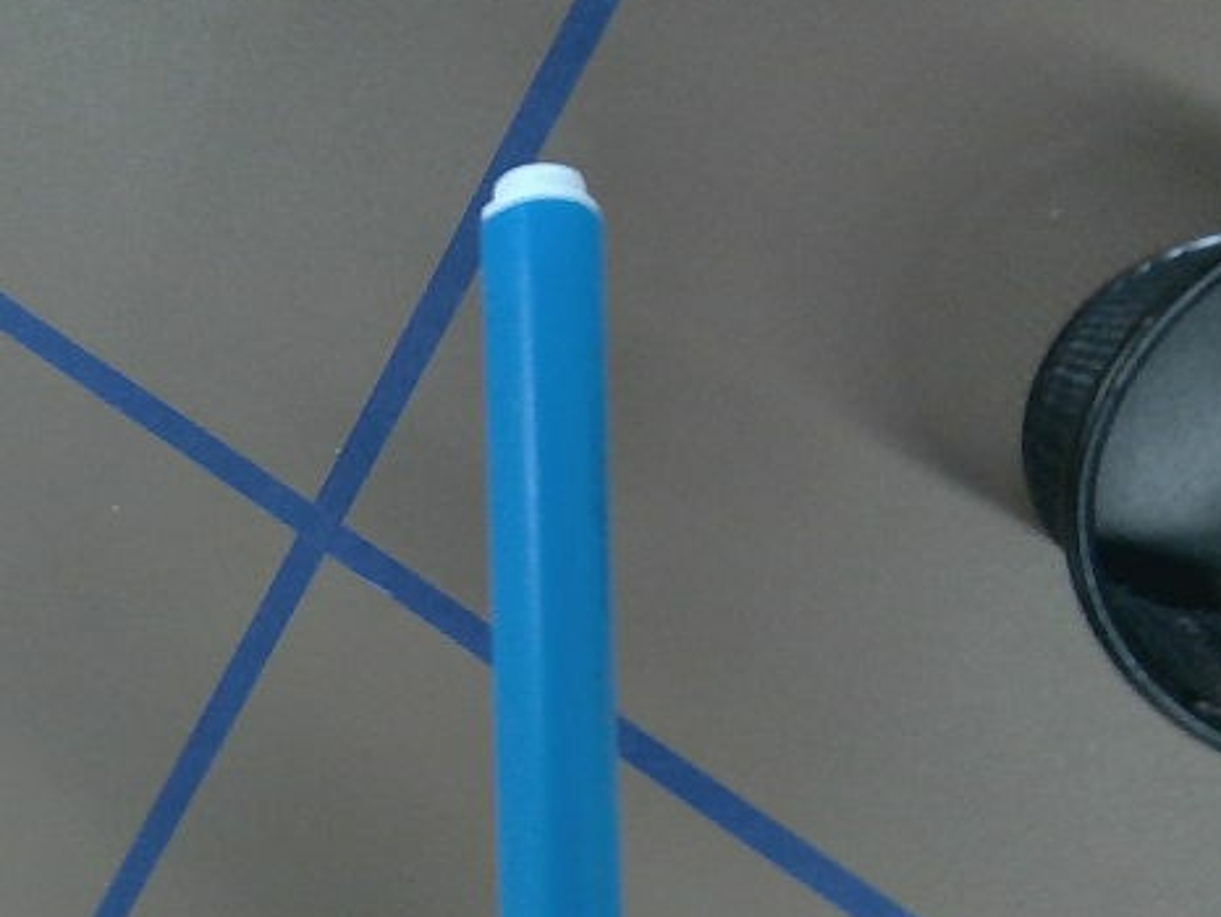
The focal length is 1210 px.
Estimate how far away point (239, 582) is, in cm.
35.7
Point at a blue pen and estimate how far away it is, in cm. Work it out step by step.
Position in the image: (554, 648)
Opposite edges: (494, 682), (614, 679)
Span in the image = √((614 - 494)² + (682 - 679)²) = 120 px
Physical span ≈ 1.5 cm
Distance = focal length · physical span / span in the image = 1210 · 1.5 / 120 = 15.1 cm
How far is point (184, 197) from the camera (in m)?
0.338
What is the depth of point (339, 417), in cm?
33.6
